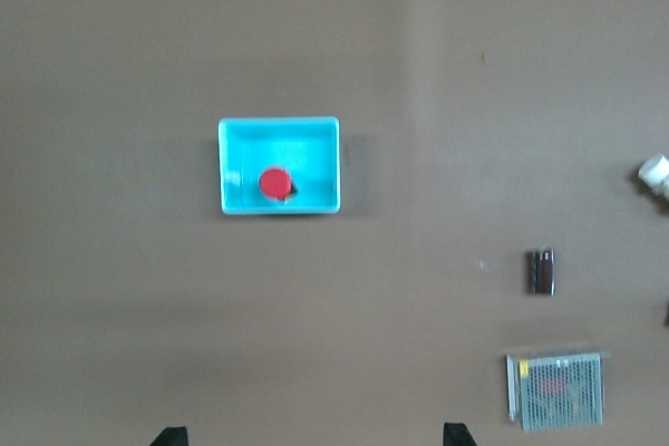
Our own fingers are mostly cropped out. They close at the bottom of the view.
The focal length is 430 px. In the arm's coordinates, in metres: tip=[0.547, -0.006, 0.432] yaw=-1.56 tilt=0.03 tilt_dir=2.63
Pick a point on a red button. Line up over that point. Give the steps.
Red button: pixel (273, 183)
Where the gripper would land: (344, 280)
Offset right in the image ≈ -0.079 m
Offset up in the image ≈ 0.128 m
Image right, in the arm's axes = (cos(yaw), sin(yaw)) = (cos(-1.56), sin(-1.56)) = (0.011, -1.000)
Image up, in the arm's axes = (-sin(yaw), cos(yaw)) = (1.000, 0.011)
Move = offset right × image right + offset up × image up = -0.079 × (0.011, -1.000) + 0.128 × (1.000, 0.011) = (0.127, 0.080) m
Goal = tip + move = (0.547, -0.006) + (0.127, 0.080) = (0.674, 0.074) m
Length of the move = √(0.127² + 0.080²) = 0.150 m
Lined up before the move (within 0.02 m)? 0.150 ≥ 0.02, so no
